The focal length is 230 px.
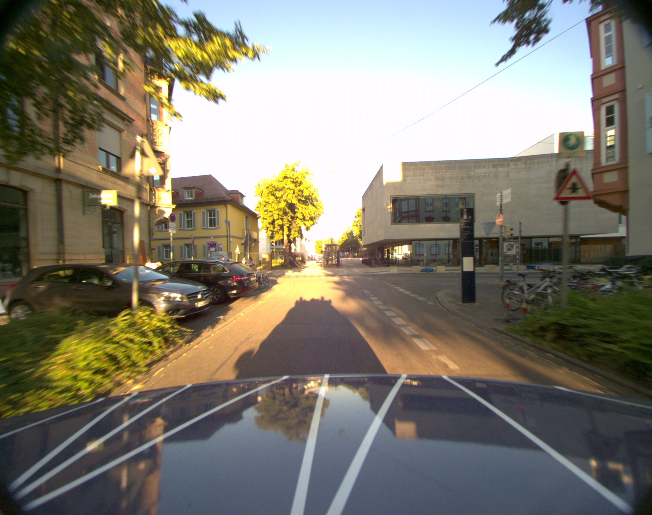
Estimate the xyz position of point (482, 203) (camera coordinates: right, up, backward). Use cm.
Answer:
(1482, 543, -2193)

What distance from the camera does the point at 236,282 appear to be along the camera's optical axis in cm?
753

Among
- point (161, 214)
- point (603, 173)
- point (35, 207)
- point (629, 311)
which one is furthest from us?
point (161, 214)

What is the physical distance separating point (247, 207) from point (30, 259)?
2861 centimetres

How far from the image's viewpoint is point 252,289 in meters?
8.24

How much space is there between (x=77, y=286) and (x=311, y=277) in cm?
1392

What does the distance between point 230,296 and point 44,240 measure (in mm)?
6885

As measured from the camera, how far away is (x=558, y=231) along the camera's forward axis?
21.2 metres

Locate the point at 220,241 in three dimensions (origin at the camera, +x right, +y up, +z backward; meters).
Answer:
(-12.00, 2.12, -25.83)

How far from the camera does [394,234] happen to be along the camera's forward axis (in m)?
22.5

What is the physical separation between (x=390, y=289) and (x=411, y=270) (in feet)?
38.7

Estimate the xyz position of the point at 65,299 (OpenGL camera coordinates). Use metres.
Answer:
(-5.58, -0.83, -4.89)

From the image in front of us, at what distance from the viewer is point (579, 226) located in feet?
68.4

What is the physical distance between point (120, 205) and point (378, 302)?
12.3 metres

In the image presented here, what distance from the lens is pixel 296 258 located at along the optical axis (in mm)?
31749

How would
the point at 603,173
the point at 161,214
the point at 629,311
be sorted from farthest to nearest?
1. the point at 161,214
2. the point at 603,173
3. the point at 629,311

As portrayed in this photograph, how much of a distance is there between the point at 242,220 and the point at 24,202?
21.8 m

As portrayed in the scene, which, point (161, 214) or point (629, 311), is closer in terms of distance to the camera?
point (629, 311)

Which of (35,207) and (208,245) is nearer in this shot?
(35,207)

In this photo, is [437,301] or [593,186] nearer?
[437,301]

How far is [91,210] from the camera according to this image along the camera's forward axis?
367 inches

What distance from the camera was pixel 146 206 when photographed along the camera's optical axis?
39.7ft

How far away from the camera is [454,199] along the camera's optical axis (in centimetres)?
3474
